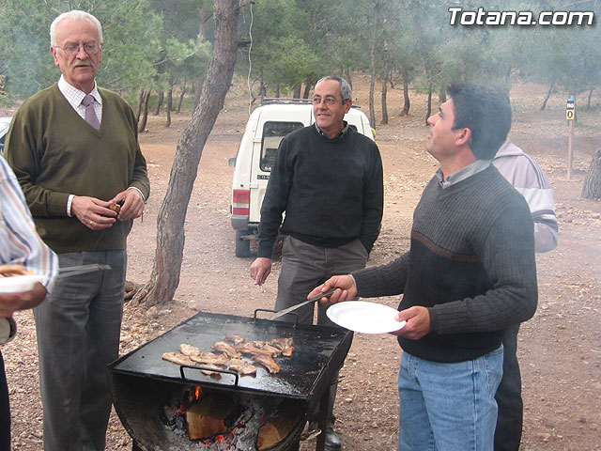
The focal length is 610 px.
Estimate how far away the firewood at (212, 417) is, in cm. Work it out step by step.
Endpoints: (185, 413), (238, 413)
Actual size ≈ 24.1 cm
Apparent size = 238 - 185 = 53 px
Depth = focal length · actual size / apparent size = 610 · 24.1 / 53 = 277.4 cm
